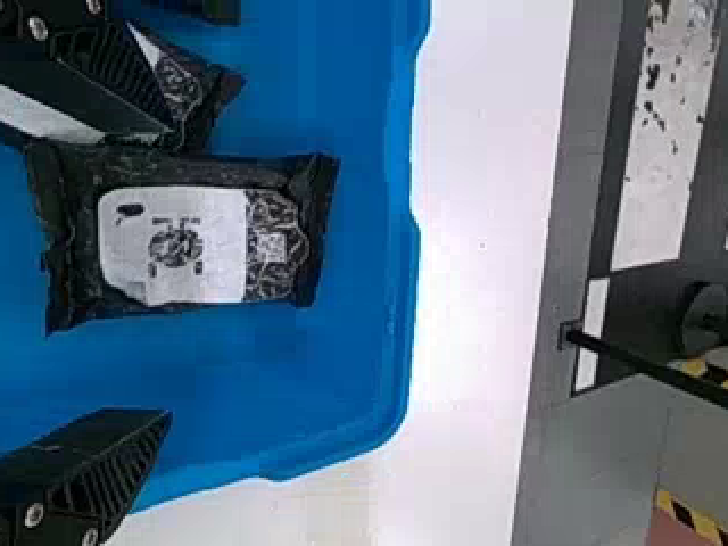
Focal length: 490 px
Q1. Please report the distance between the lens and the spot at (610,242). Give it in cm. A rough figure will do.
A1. 168

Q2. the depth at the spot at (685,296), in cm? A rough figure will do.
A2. 200

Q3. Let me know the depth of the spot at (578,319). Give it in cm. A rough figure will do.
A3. 170

